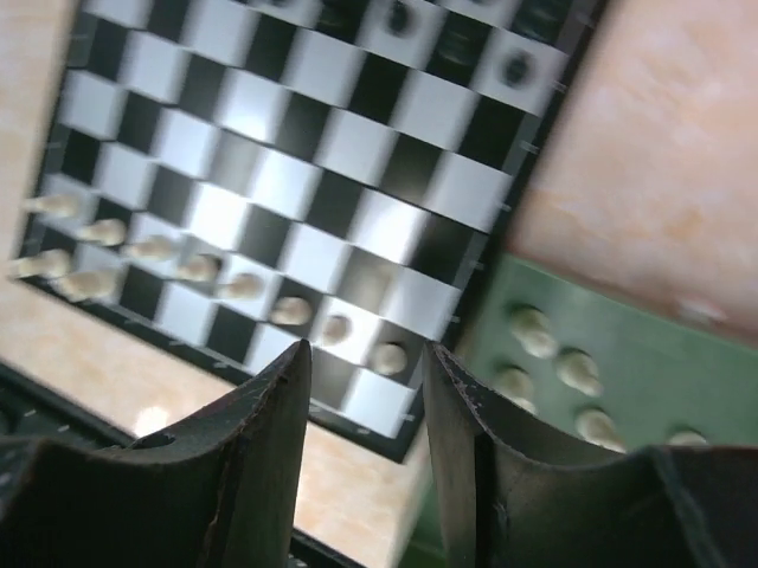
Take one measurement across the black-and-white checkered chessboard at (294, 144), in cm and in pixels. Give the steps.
Physical size: about 26.9 cm
Edge pixels: (69, 51), (501, 231)
Size in pixels = sqrt((501 - 69)^2 + (231 - 51)^2) = 468 px
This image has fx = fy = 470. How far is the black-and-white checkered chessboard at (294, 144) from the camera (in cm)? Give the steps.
Distance = focal length * physical size / size in pixels = 470 * 26.9 / 468 = 27.0 cm
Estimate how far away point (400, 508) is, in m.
0.293
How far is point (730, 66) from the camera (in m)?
0.226
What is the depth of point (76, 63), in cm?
26.9
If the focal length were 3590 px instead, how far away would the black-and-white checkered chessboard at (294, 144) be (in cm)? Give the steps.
Distance = focal length * physical size / size in pixels = 3590 * 26.9 / 468 = 206.3 cm
